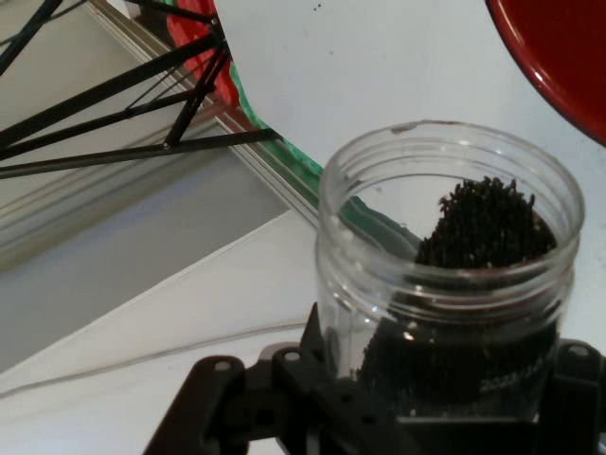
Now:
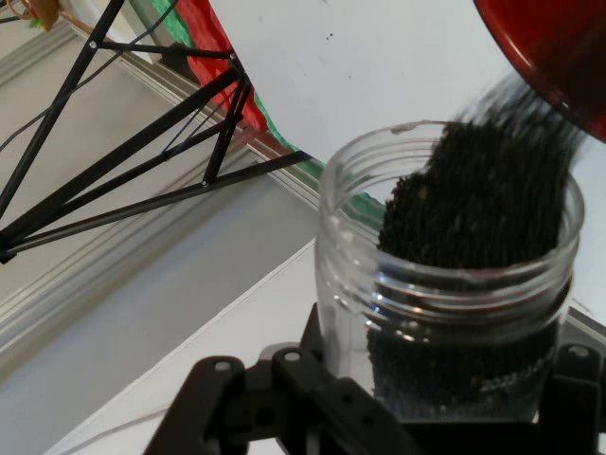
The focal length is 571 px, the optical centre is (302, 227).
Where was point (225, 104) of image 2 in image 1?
[198, 72]
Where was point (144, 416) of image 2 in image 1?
[67, 376]
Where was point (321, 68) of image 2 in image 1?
[304, 43]
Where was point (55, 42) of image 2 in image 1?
out of view
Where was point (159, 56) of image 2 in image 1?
[136, 8]
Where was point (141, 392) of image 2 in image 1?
[67, 352]
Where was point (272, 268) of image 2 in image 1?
[222, 245]
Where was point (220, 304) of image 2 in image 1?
[163, 273]
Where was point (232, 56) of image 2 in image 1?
[214, 21]
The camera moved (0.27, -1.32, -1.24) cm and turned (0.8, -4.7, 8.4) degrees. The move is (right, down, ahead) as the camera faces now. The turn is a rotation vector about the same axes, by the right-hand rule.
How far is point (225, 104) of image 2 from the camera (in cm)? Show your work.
In image 1: (198, 72)
Lens distortion: small
With the camera's turn undone = (198, 72) rotated by (-0.8, 4.7, -8.4) degrees = (225, 96)
Shift in y = 96 - 104 = -8 px, too small to triangulate
Estimated depth ≈ 118.2 cm
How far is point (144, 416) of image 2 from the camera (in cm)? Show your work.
In image 1: (67, 376)
Lens distortion: small
With the camera's turn undone = (67, 376) rotated by (-0.8, 4.7, -8.4) degrees = (143, 409)
Shift in y = 409 - 416 = -7 px, too small to triangulate
Estimated depth ≈ 81.1 cm
